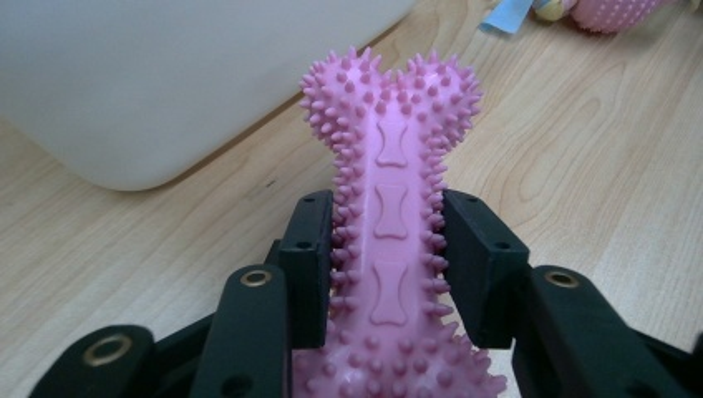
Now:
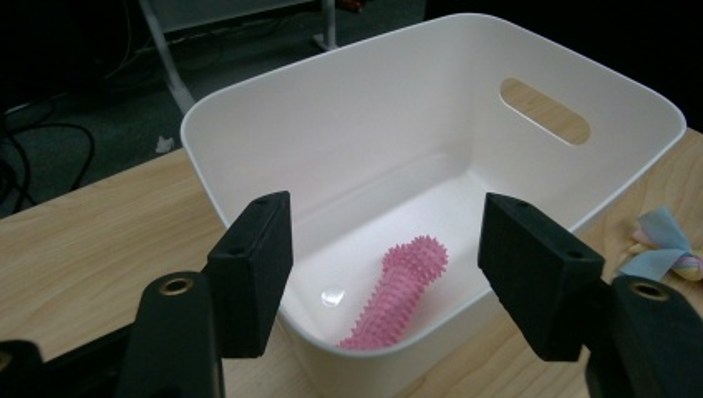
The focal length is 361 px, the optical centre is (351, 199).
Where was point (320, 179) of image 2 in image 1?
out of view
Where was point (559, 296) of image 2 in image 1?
on the gripper
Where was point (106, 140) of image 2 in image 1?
out of view
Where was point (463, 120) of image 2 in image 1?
out of view
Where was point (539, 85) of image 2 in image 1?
out of view
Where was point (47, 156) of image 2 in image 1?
out of view
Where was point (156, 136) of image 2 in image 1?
out of view
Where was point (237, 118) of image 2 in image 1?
out of view
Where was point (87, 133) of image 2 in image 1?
out of view
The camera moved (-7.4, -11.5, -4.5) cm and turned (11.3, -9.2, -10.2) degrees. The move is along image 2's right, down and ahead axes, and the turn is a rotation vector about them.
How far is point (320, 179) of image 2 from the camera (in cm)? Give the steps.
Match in image 1: out of view, so can't triangulate
Estimated depth ≈ 32.2 cm
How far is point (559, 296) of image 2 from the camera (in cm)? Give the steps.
Match in image 1: it moves with the camera, so can't triangulate
Estimated depth ≈ 7.0 cm
